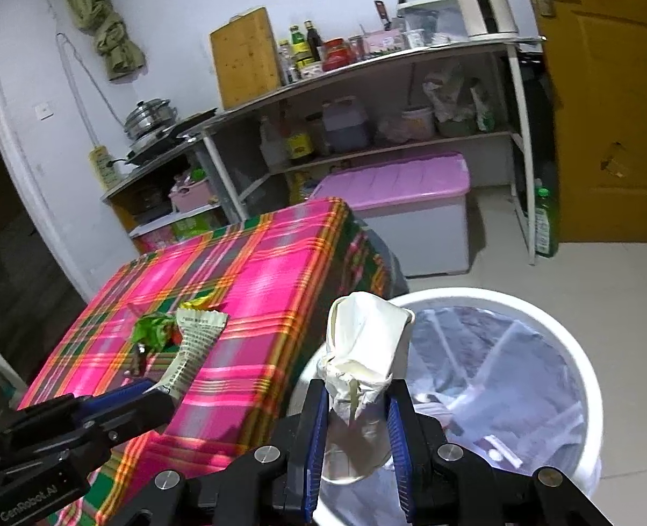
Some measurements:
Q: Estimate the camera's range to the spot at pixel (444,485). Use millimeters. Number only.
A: 62
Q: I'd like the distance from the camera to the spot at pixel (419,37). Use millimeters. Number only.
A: 717
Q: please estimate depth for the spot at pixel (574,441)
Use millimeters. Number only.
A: 159
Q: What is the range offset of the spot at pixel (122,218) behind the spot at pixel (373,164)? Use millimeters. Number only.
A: 207
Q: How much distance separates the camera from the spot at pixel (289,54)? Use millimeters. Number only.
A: 1186
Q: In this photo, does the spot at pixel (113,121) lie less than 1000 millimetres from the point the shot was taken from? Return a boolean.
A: False
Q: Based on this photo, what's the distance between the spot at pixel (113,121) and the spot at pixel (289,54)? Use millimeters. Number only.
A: 998
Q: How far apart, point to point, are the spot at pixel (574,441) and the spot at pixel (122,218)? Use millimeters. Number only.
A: 1814
